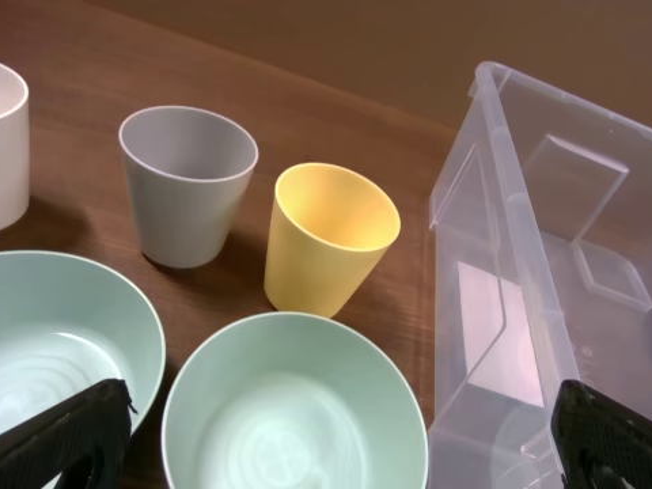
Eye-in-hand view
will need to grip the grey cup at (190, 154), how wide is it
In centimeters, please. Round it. ~6 cm.
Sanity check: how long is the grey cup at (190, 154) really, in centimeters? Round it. ~10 cm.
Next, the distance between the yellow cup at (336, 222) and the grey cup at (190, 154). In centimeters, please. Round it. ~11 cm.
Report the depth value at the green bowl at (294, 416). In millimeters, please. ~242 mm.
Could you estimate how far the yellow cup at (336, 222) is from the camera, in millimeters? ~300 mm.
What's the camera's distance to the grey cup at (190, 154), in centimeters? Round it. ~29 cm.
